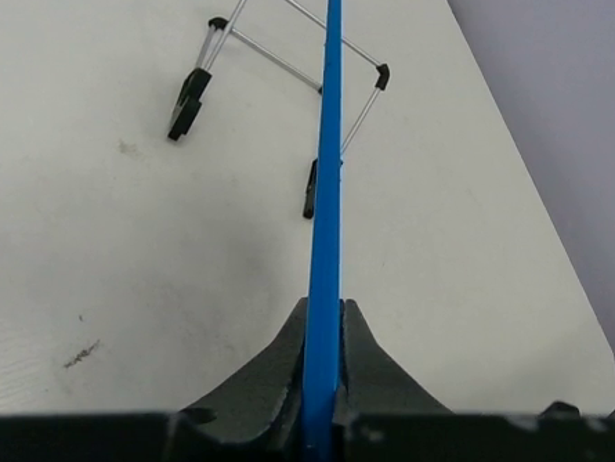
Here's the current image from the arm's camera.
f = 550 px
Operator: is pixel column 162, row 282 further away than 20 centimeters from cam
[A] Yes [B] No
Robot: [A] Yes
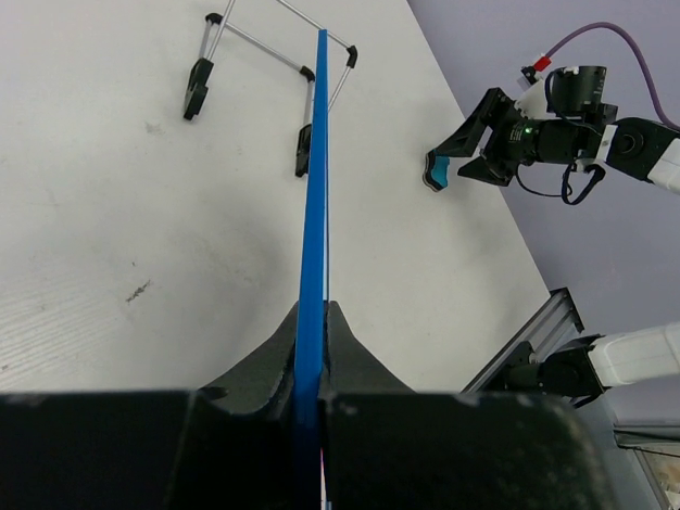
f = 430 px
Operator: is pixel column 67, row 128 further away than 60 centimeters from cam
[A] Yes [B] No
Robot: [B] No
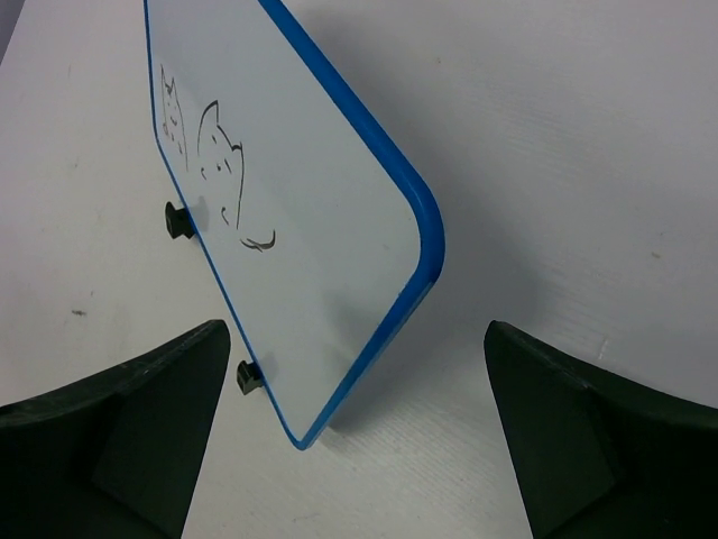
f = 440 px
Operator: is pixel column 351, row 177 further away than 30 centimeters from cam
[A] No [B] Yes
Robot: [A] No
